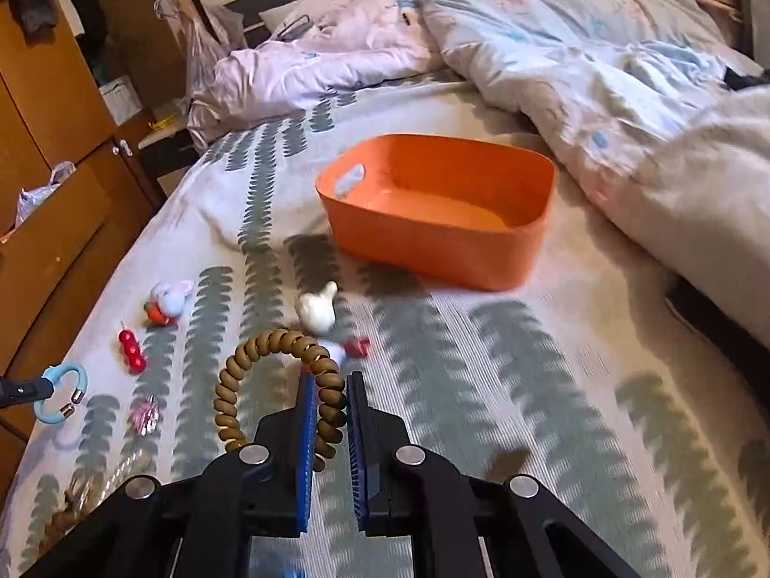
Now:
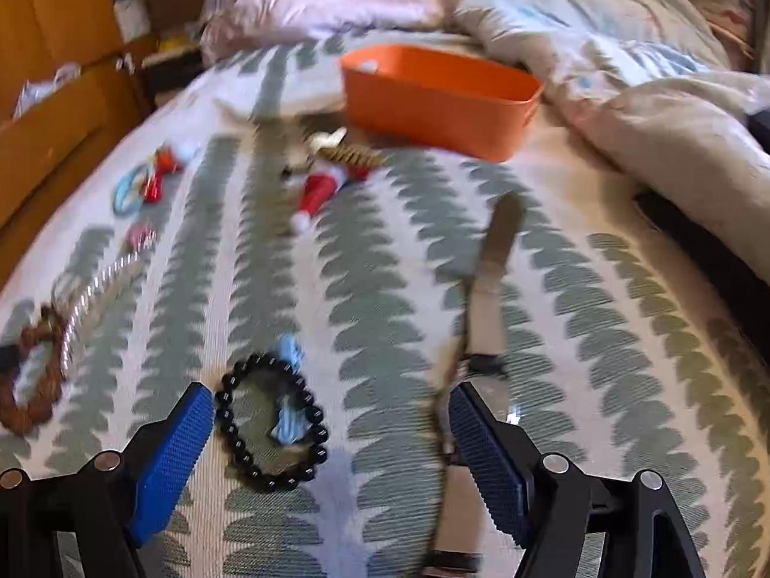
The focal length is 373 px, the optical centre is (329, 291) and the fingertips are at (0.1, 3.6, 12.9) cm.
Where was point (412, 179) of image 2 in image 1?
[415, 348]
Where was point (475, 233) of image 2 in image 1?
[486, 427]
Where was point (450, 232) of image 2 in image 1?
[458, 429]
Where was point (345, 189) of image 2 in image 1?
[342, 372]
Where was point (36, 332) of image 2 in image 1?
[64, 520]
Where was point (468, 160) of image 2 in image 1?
[477, 303]
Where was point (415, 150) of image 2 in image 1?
[416, 296]
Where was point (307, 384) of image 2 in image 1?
out of view
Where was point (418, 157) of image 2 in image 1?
[421, 308]
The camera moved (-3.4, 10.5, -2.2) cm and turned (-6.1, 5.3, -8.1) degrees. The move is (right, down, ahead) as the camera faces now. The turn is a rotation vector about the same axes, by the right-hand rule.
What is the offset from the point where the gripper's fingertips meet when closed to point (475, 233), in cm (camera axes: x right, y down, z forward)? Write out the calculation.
Match in image 1: (486, 427)
Lens distortion: too large to triangulate
Estimated depth ≈ 22.5 cm
Right of the camera ≈ 9.4 cm
Down from the camera ≈ -3.7 cm
Offset = (right, down, depth) - fingertips = (9.4, -3.7, 22.5) - (0.1, 3.6, 12.9) = (9.3, -7.3, 9.6) cm
If I closed now, would that point be between the fingertips? no
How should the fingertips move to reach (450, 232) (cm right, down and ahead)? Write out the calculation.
Match in image 1: (458, 429)
Lens distortion: too large to triangulate
Estimated depth ≈ 22.8 cm
Right of the camera ≈ 7.7 cm
Down from the camera ≈ -3.7 cm
Offset = (right, down, depth) - fingertips = (7.7, -3.7, 22.8) - (0.1, 3.6, 12.9) = (7.6, -7.3, 9.9) cm
If I closed now, would that point be between the fingertips? no
